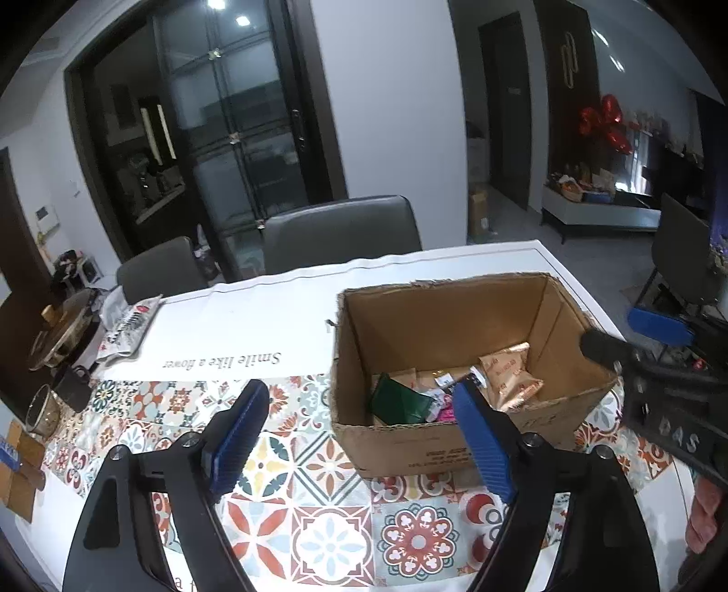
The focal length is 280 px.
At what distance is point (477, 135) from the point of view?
9.012 ft

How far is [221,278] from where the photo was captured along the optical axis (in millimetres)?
2050

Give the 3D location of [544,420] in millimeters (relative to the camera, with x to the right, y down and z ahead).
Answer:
(141, 84, 167)

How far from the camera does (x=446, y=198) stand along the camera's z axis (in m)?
1.268

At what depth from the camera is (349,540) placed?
21.7 centimetres

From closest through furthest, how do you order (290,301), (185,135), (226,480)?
(226,480)
(290,301)
(185,135)

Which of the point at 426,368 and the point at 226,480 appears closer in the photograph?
the point at 226,480

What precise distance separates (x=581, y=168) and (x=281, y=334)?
8.856 feet

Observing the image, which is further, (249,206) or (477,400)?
(249,206)

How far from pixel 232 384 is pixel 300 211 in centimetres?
42.5

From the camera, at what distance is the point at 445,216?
1.331 metres

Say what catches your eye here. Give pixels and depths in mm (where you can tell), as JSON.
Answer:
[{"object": "printed bag", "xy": [128, 328], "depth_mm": 488}, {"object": "pot", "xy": [64, 328]}, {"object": "open cardboard box", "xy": [437, 319], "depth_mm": 295}, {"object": "glass jar", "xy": [43, 410]}, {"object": "dark mug", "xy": [73, 387]}, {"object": "green packet", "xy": [401, 401], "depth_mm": 291}]

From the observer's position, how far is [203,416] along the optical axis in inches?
14.07

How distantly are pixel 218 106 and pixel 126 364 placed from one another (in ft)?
4.072

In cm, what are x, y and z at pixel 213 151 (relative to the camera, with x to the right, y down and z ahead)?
(-75.6, -81.1, 112.6)

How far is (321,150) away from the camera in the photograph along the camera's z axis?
1.124 meters

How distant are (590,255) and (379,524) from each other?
2.408 m

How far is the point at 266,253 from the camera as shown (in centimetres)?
64.7
